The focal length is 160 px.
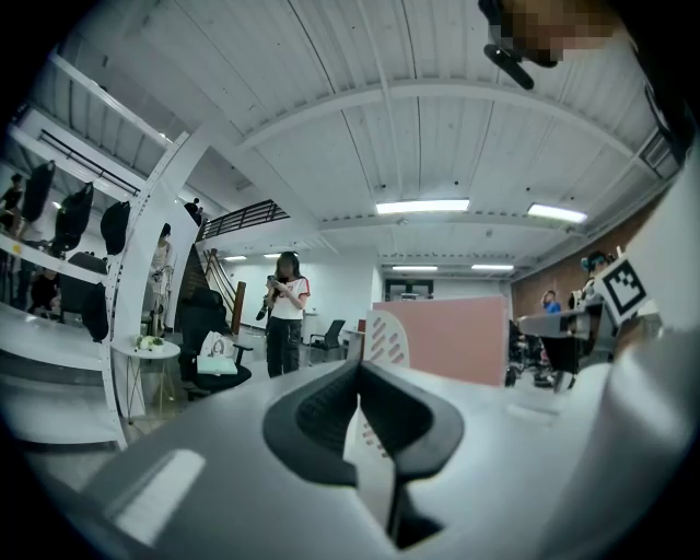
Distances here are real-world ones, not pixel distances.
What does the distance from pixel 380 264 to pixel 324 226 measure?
7.112 feet

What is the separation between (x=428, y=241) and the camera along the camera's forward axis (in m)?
3.551

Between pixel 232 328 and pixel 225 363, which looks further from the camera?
pixel 232 328

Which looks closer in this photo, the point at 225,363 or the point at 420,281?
the point at 225,363

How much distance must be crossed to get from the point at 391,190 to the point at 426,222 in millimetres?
810

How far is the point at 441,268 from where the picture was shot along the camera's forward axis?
173.06 inches

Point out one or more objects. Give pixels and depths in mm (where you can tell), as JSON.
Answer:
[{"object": "holder", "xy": [385, 338], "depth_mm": 289}, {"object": "person", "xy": [286, 306], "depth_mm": 1644}, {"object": "folder", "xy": [455, 340]}]

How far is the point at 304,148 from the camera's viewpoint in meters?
1.625

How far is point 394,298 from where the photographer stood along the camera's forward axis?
5112mm

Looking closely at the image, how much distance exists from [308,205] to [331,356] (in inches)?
122.00

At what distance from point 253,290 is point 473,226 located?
19.062 feet

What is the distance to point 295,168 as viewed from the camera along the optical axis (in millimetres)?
1943

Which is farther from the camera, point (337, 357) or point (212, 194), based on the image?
point (212, 194)

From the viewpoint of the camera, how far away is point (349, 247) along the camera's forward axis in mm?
4194

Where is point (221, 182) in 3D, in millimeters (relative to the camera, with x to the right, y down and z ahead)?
(-3831, -2829, 3610)

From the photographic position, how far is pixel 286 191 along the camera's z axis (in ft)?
7.490

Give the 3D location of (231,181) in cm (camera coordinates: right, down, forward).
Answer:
(-348.5, -281.2, 365.2)

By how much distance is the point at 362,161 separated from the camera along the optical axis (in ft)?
5.879
